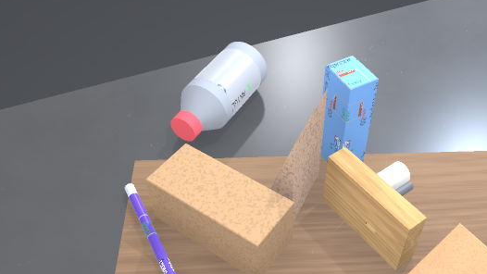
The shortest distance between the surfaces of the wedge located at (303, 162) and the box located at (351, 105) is 15 mm.
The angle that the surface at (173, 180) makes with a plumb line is 90°.
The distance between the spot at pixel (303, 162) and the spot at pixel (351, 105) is 67 mm.
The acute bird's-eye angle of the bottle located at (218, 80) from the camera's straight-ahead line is 33°.
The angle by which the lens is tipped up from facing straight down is 45°.
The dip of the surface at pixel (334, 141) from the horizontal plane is 90°.
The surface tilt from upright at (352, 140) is 0°.
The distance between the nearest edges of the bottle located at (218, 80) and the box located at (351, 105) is 94 mm.
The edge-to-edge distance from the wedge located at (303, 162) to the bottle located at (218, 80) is 77 mm.
